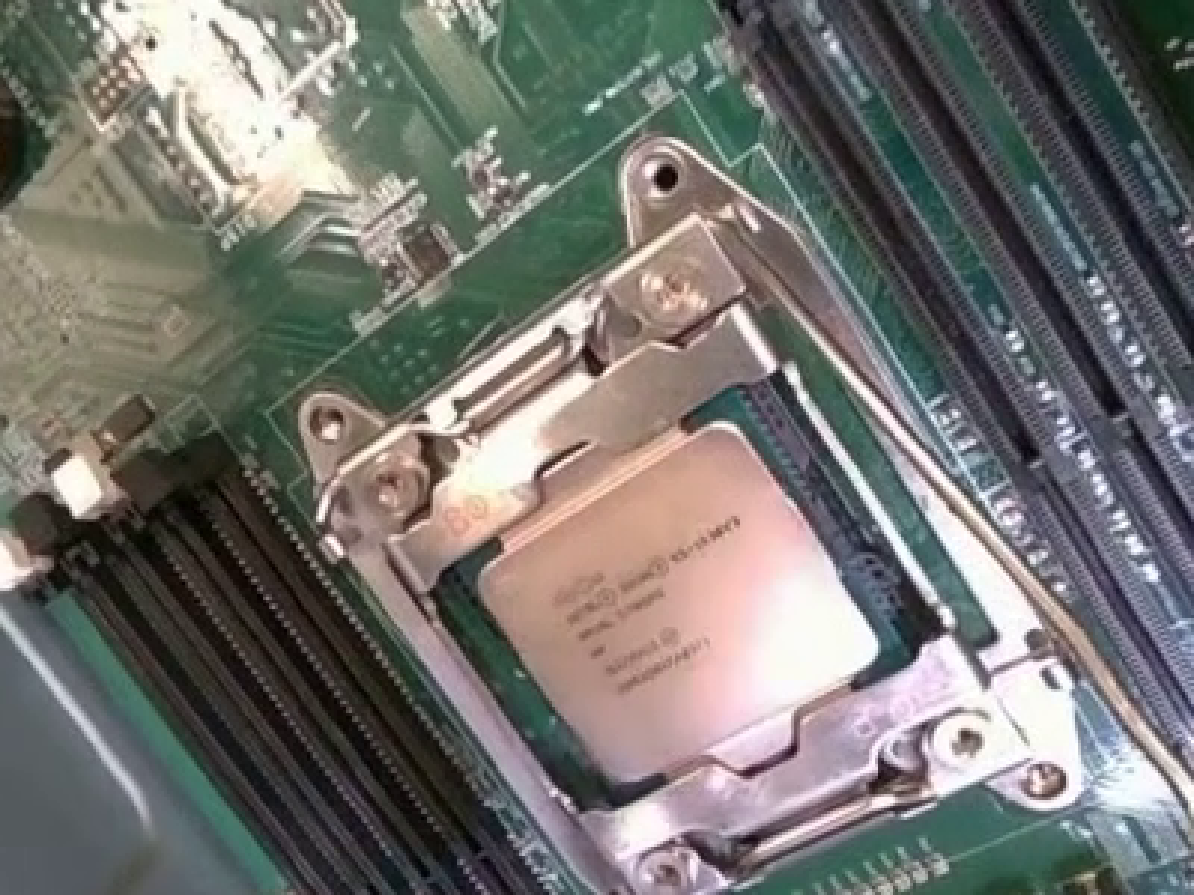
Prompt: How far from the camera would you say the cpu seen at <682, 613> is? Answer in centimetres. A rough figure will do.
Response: It's roughly 16 centimetres from the lens.

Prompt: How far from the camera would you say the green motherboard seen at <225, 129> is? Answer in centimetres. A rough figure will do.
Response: It's roughly 16 centimetres from the lens.

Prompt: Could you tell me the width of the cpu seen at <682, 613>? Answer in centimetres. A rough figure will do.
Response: I'd put it at 4 centimetres.

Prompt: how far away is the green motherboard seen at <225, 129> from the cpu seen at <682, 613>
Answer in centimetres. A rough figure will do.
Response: It's about 9 centimetres.

